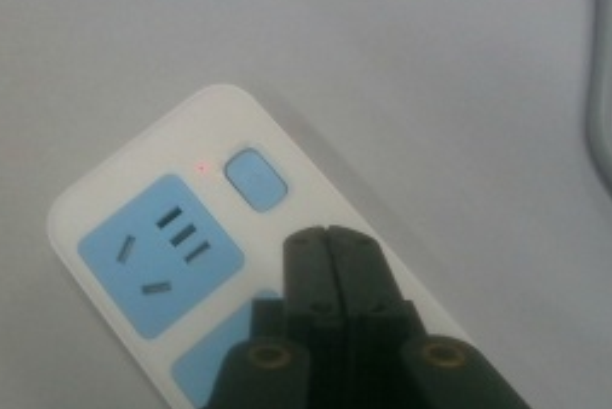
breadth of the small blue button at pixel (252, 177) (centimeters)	1.1
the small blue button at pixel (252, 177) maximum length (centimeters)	1.8
